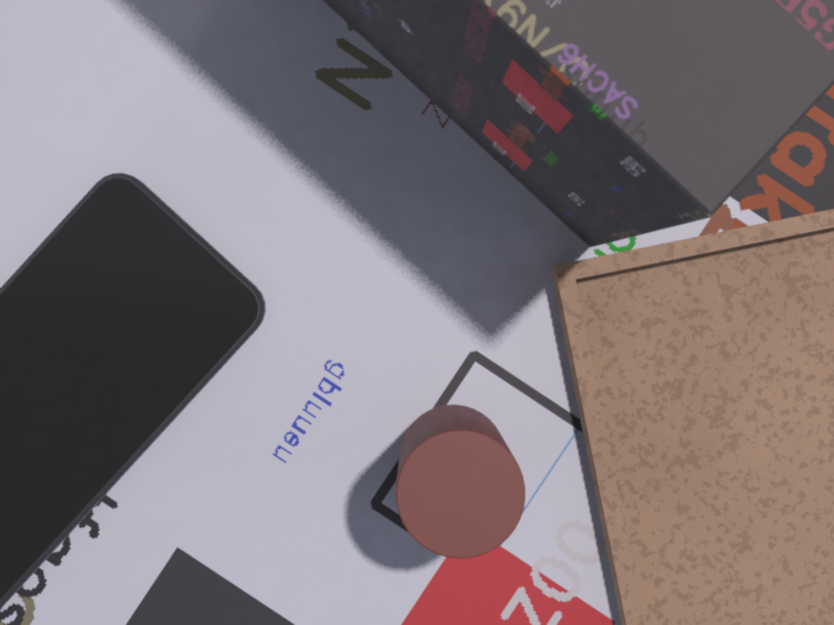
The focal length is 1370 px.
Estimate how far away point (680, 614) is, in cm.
49.4
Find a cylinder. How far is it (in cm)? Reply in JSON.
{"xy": [458, 482], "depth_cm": 40.7}
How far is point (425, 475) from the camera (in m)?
0.407
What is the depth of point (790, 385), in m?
0.493
